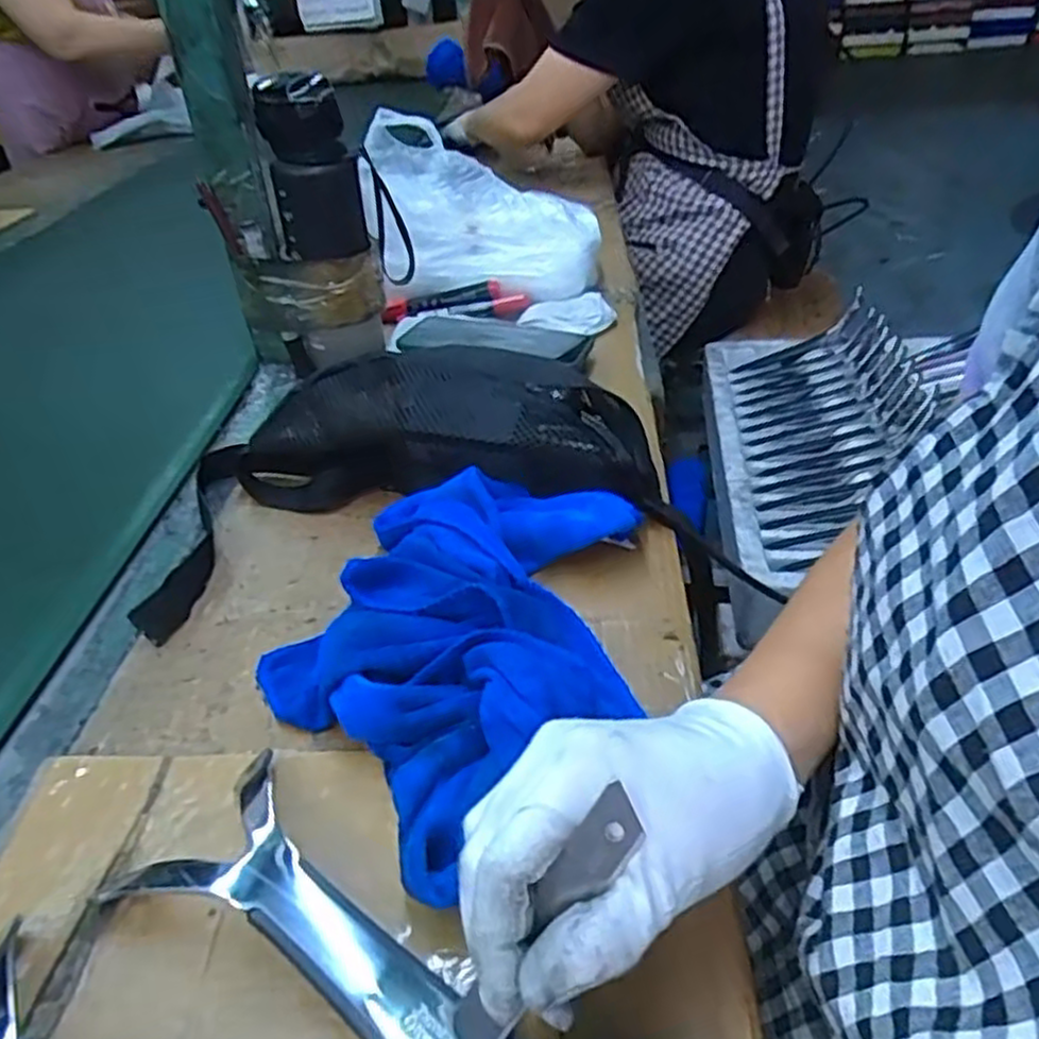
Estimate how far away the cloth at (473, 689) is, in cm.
41.7
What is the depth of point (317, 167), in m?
0.591
